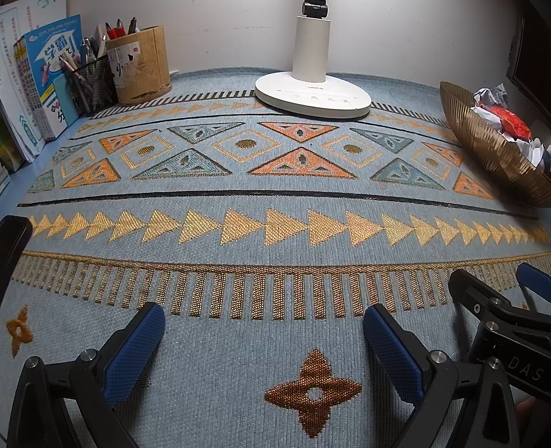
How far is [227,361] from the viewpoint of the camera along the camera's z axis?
9.4 centimetres

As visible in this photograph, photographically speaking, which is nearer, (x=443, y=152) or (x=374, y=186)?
(x=374, y=186)

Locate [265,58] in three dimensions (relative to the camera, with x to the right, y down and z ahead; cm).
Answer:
(-1.2, -27.5, 32.5)

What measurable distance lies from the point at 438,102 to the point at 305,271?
456 mm

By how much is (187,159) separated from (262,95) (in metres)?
0.133

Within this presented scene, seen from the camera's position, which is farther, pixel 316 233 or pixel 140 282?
pixel 316 233

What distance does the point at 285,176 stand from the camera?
175mm

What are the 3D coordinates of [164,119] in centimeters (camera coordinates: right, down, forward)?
(-13.0, -12.6, 24.0)

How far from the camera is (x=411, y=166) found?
0.201 metres

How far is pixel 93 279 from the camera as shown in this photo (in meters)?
0.112

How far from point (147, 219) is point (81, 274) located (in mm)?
61

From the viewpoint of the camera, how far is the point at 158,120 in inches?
9.39

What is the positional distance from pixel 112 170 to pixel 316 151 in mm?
189

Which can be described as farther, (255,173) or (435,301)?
(255,173)

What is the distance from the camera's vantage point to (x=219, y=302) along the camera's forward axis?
0.368ft

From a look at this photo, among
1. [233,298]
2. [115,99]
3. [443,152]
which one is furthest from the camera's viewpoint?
[115,99]

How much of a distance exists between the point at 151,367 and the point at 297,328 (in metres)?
0.075

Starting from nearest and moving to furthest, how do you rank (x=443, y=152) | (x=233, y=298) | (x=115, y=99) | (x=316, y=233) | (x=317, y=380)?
(x=317, y=380) → (x=233, y=298) → (x=316, y=233) → (x=443, y=152) → (x=115, y=99)

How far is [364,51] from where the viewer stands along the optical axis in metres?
0.303

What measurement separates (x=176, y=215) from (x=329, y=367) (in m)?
0.129

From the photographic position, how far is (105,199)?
0.510ft

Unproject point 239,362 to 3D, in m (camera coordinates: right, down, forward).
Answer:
(-0.016, 0.063, 0.094)

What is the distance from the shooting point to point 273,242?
0.451ft
